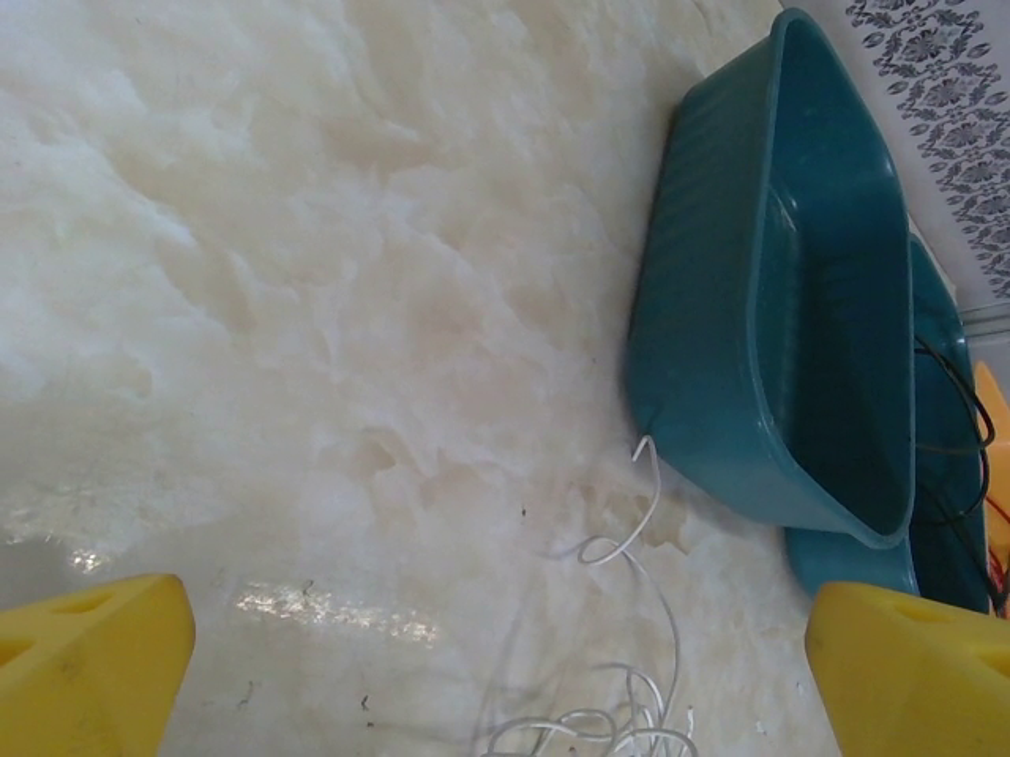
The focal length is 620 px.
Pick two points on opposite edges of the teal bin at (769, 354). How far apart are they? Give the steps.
Real size: about 21.7 cm
Edges: (768, 38), (768, 522)
Size in the image = 522 - 38 = 484 px
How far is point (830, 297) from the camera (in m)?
0.371
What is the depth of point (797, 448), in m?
0.339
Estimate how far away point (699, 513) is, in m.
0.295
